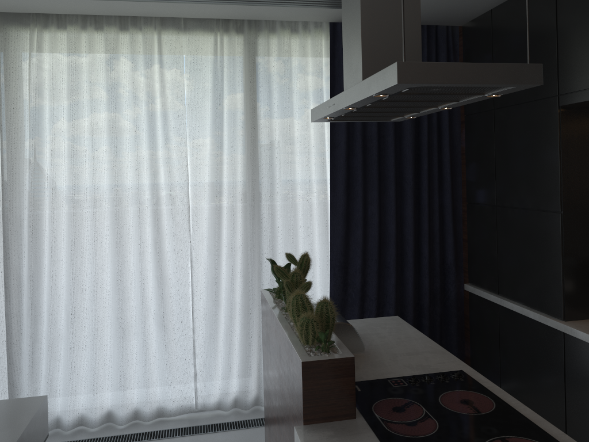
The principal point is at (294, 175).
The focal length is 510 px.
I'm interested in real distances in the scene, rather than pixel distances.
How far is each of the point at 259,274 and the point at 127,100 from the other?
1.41m

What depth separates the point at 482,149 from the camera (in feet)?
10.9

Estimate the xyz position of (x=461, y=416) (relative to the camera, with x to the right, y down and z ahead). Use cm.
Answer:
(54, 78, 164)

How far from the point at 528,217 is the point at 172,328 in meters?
2.27

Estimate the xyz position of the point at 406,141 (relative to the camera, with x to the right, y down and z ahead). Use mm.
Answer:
(765, -235, 3475)

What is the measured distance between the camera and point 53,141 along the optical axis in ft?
10.2

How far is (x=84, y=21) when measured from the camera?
10.4ft

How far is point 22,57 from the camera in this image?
3098 mm

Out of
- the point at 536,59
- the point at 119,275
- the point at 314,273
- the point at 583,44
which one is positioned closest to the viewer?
the point at 583,44

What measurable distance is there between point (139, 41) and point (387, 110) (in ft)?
6.28

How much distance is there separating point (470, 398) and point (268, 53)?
238 centimetres

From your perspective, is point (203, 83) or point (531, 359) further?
point (203, 83)

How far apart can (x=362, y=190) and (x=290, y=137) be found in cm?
60

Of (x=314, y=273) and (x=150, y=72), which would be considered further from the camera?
(x=314, y=273)

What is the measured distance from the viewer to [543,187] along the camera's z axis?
8.98ft

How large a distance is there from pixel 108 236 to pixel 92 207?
0.21 m

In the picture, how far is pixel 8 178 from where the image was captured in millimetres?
3065

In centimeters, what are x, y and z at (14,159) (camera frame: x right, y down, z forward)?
(-170, -10, 307)

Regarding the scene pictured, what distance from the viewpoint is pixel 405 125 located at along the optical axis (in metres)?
3.48

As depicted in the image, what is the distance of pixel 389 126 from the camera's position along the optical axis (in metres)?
3.46

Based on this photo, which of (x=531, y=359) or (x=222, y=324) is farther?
(x=222, y=324)

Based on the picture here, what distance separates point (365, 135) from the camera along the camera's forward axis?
11.3ft

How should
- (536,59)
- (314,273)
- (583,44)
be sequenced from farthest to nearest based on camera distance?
1. (314,273)
2. (536,59)
3. (583,44)
